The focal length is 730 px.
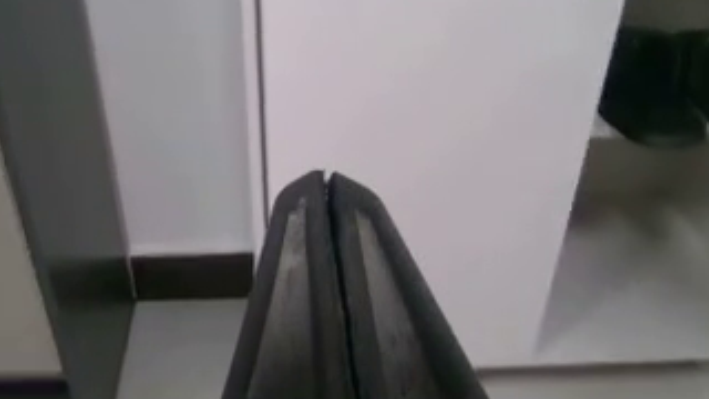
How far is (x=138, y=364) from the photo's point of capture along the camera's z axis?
0.77 m

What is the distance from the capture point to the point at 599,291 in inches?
27.96

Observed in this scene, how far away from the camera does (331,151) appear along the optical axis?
0.50m

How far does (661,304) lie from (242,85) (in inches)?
17.51

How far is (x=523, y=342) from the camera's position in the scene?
623mm

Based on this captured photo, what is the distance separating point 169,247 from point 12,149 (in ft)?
1.23

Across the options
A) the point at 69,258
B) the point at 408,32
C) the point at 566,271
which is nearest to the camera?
the point at 408,32

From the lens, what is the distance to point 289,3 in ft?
1.45

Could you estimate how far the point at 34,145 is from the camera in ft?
1.69

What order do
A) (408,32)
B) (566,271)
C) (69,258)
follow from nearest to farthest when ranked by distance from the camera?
1. (408,32)
2. (69,258)
3. (566,271)

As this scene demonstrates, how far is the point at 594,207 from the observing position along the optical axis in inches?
32.00

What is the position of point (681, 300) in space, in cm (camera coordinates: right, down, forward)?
(29.3, 9.3, 70.5)

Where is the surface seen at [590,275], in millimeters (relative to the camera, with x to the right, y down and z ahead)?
(219, 74, 727)

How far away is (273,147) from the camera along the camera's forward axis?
1.627 ft

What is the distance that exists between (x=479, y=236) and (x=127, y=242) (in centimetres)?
43.9

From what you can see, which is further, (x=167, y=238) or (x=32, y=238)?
(x=167, y=238)

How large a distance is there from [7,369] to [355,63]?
386 mm

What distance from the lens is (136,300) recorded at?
860mm

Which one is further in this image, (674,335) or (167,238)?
(167,238)

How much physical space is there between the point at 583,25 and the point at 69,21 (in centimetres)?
41.1

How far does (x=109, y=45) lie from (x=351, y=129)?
13.08 inches

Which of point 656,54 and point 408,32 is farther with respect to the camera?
point 656,54

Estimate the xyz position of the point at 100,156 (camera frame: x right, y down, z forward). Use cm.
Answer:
(-25.5, -4.3, 70.8)
